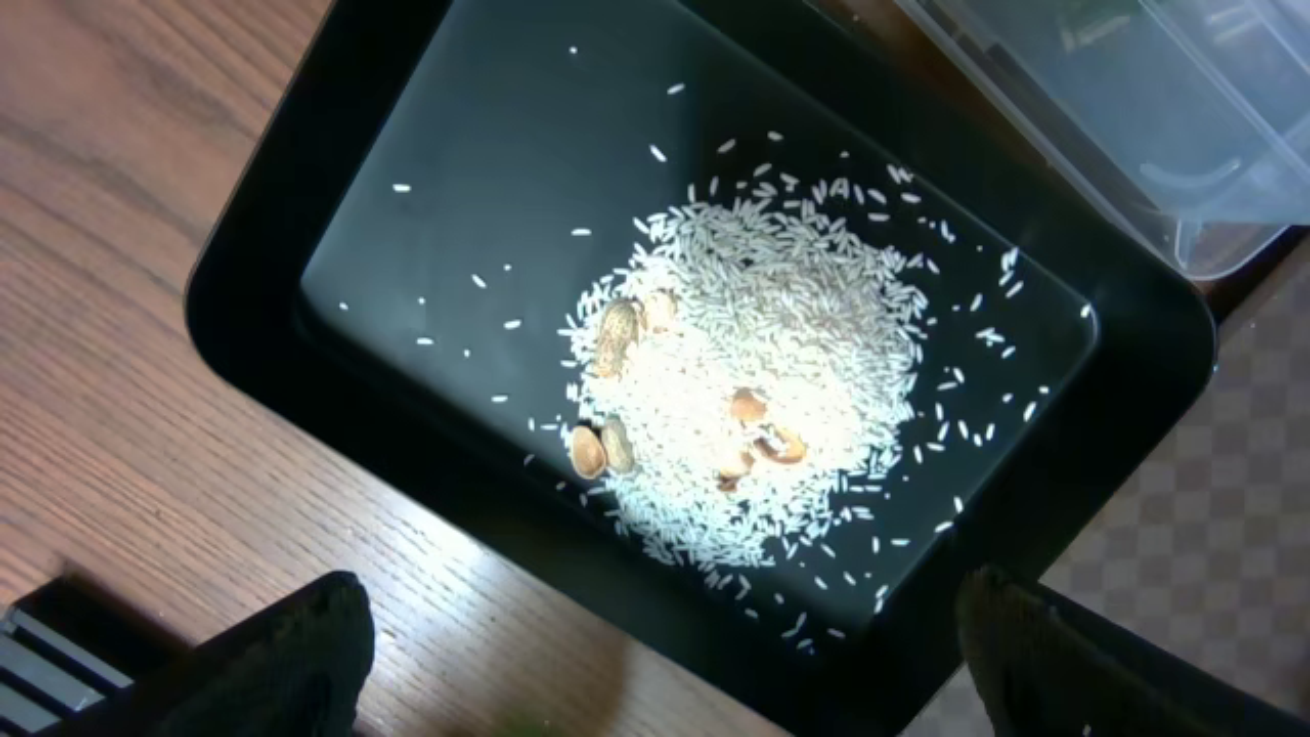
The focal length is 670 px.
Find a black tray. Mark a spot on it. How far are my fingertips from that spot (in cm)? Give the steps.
Where the fingertips would meet: pixel (653, 605), depth ≈ 9.5 cm
Black tray: pixel (525, 121), depth ≈ 22.4 cm
Ahead = object depth − fingertip depth = 22.4 − 9.5 = 12.9 cm
Right of the fingertips ≈ -4.5 cm
Down from the fingertips ≈ -11.8 cm
Distance = √(ahead² + right² + down²) = √(12.9² + (-4.5)² + (-11.8)²) = 18.1 cm
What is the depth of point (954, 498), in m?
0.246
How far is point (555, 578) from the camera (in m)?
0.218
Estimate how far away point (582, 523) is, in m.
0.250
